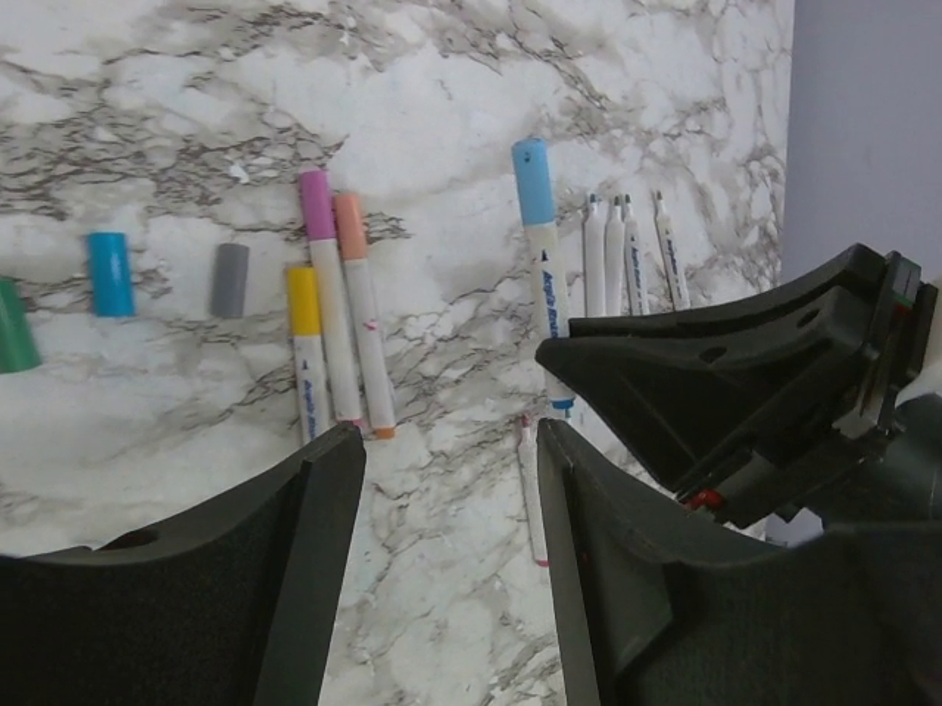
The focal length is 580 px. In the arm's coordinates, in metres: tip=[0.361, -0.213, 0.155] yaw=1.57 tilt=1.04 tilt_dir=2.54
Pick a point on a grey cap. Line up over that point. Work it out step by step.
Grey cap: at (230, 272)
Where the gripper would land: (234, 385)
Error right in the picture ≈ -0.003 m
Error up in the picture ≈ 0.047 m
Picture right, in the arm's axes = (cos(yaw), sin(yaw)) = (cos(1.57), sin(1.57)) = (0.001, 1.000)
Picture up, in the arm's axes = (-sin(yaw), cos(yaw)) = (-1.000, 0.001)
Move = error right × picture right + error up × picture up = -0.003 × (0.001, 1.000) + 0.047 × (-1.000, 0.001) = (-0.047, -0.003) m
Target = tip + move = (0.361, -0.213) + (-0.047, -0.003) = (0.314, -0.216) m
Length of the move = √((-0.047)² + (-0.003)²) = 0.047 m
Lined up already (within 0.02 m)? 0.047 ≥ 0.02, so no
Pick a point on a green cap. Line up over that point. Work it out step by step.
Green cap: at (18, 349)
Where the gripper would land: (234, 385)
Error right in the picture ≈ -0.074 m
Error up in the picture ≈ 0.019 m
Picture right, in the arm's axes = (cos(yaw), sin(yaw)) = (cos(1.57), sin(1.57)) = (0.001, 1.000)
Picture up, in the arm's axes = (-sin(yaw), cos(yaw)) = (-1.000, 0.001)
Move = error right × picture right + error up × picture up = -0.074 × (0.001, 1.000) + 0.019 × (-1.000, 0.001) = (-0.019, -0.074) m
Target = tip + move = (0.361, -0.213) + (-0.019, -0.074) = (0.342, -0.287) m
Length of the move = √((-0.019)² + (-0.074)²) = 0.076 m
Lined up already (within 0.02 m)? 0.076 ≥ 0.02, so no
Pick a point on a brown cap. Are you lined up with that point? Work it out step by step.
Brown cap: at (351, 234)
Where the gripper would land: (234, 385)
Error right in the picture ≈ 0.053 m
Error up in the picture ≈ 0.067 m
Picture right, in the arm's axes = (cos(yaw), sin(yaw)) = (cos(1.57), sin(1.57)) = (0.001, 1.000)
Picture up, in the arm's axes = (-sin(yaw), cos(yaw)) = (-1.000, 0.001)
Move = error right × picture right + error up × picture up = 0.053 × (0.001, 1.000) + 0.067 × (-1.000, 0.001) = (-0.067, 0.053) m
Target = tip + move = (0.361, -0.213) + (-0.067, 0.053) = (0.294, -0.160) m
Length of the move = √((-0.067)² + 0.053²) = 0.085 m
Lined up (within 0.02 m)? 0.085 ≥ 0.02, so no
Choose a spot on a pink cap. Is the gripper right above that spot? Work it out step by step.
Pink cap: at (315, 190)
Where the gripper would land: (234, 385)
Error right in the picture ≈ 0.035 m
Error up in the picture ≈ 0.085 m
Picture right, in the arm's axes = (cos(yaw), sin(yaw)) = (cos(1.57), sin(1.57)) = (0.001, 1.000)
Picture up, in the arm's axes = (-sin(yaw), cos(yaw)) = (-1.000, 0.001)
Move = error right × picture right + error up × picture up = 0.035 × (0.001, 1.000) + 0.085 × (-1.000, 0.001) = (-0.085, 0.035) m
Target = tip + move = (0.361, -0.213) + (-0.085, 0.035) = (0.276, -0.178) m
Length of the move = √((-0.085)² + 0.035²) = 0.092 m
Lined up (within 0.02 m)? 0.092 ≥ 0.02, so no
